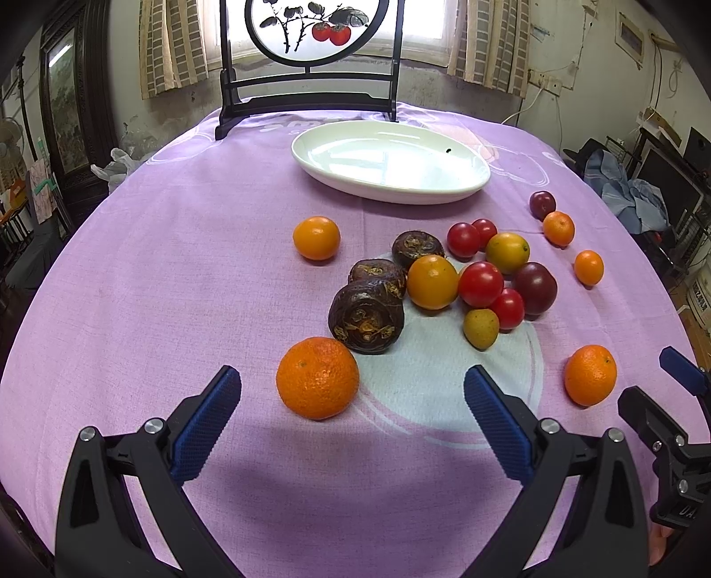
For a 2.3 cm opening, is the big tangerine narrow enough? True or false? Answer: false
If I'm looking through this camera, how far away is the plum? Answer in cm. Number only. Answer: 17.2
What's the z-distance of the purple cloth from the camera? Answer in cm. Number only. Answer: 20.2
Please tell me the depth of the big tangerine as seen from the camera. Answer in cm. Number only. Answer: 12.4
